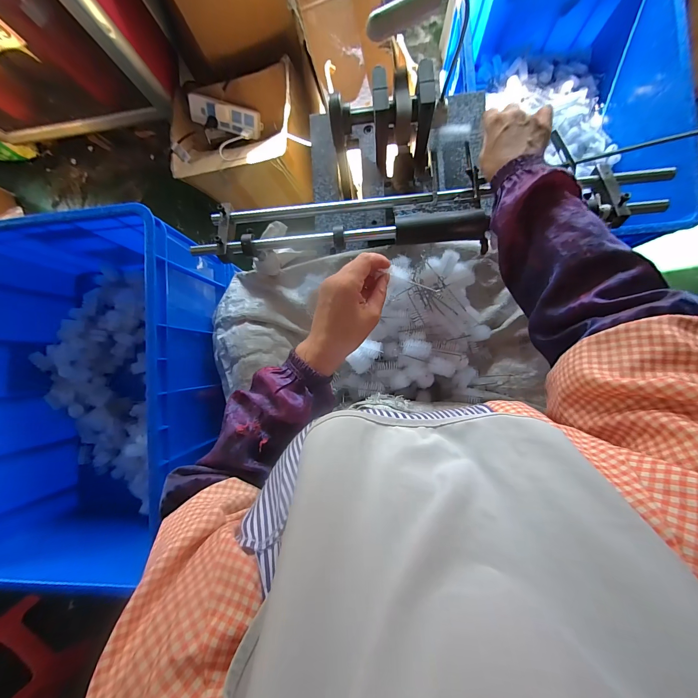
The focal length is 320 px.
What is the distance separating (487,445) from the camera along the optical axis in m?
0.217

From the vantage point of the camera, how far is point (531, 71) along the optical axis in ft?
2.558

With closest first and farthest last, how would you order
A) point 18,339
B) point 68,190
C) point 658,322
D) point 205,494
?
point 658,322 → point 205,494 → point 18,339 → point 68,190

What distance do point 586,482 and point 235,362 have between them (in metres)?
0.513

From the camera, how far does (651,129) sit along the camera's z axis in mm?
651

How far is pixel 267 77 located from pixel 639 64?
0.953m

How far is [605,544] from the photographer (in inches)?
5.67

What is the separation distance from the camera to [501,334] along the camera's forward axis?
547mm

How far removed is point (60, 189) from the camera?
4.641 ft

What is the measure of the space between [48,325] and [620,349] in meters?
1.003

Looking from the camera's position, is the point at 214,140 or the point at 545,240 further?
the point at 214,140

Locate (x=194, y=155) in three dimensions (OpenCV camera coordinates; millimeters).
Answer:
(-538, -674, 1100)

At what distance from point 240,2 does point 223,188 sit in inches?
19.29

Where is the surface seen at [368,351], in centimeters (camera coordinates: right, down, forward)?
(2.8, 0.4, 45.9)

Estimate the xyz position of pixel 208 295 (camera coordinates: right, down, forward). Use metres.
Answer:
(-0.304, -0.116, 0.685)

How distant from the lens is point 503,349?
550 millimetres

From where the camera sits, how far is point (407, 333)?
0.484 metres

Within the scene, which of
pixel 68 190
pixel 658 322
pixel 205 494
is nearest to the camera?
pixel 658 322

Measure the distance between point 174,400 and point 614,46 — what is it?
47.78 inches

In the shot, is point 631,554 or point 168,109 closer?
point 631,554

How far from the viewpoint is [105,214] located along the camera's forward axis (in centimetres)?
51.1

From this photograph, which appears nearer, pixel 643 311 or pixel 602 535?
pixel 602 535

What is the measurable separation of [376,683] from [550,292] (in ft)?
1.151
